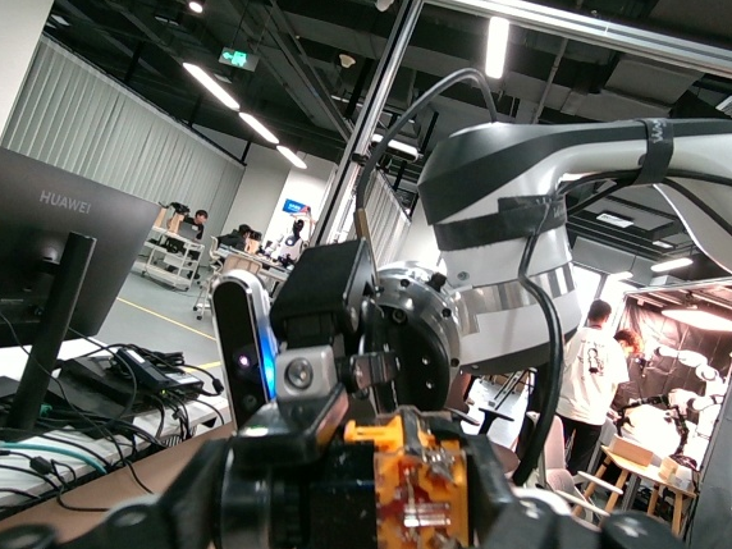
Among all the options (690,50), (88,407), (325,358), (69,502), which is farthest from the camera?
(690,50)

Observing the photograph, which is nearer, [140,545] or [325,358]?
[140,545]

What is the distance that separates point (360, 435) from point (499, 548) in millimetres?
55

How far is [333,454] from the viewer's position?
13.4cm

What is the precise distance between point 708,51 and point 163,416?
4.641ft

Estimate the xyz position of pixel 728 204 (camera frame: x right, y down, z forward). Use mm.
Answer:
(281, -55, 372)

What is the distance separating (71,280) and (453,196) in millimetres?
728

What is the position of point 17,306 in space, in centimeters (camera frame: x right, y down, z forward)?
(-58.3, 5.3, 84.0)

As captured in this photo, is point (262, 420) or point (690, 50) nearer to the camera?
point (262, 420)

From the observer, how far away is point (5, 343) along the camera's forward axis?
844 millimetres

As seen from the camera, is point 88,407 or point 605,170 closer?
point 605,170

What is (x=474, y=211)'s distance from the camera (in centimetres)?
36.0

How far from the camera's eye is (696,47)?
106.9cm

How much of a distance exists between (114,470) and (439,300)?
0.757m

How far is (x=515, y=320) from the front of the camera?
36.3cm

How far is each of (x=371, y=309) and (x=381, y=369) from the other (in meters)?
0.026

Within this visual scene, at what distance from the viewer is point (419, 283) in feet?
1.056

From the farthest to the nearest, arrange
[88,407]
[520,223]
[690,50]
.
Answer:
[690,50]
[88,407]
[520,223]

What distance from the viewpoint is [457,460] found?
134 millimetres

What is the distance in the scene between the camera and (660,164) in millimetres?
368

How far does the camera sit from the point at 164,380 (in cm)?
108.6

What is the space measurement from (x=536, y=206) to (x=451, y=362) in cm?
13.2

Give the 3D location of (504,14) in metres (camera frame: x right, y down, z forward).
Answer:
(0.340, -0.636, 1.186)
